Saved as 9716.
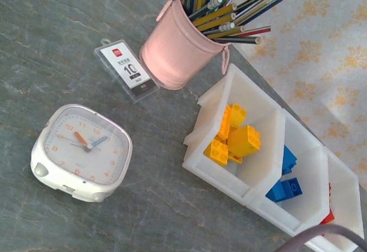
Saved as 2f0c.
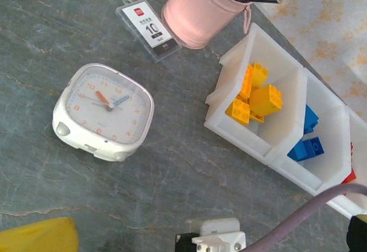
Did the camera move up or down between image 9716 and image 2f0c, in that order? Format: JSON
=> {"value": "down"}
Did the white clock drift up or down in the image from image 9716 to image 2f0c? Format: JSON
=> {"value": "up"}
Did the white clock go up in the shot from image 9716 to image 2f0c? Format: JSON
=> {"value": "yes"}
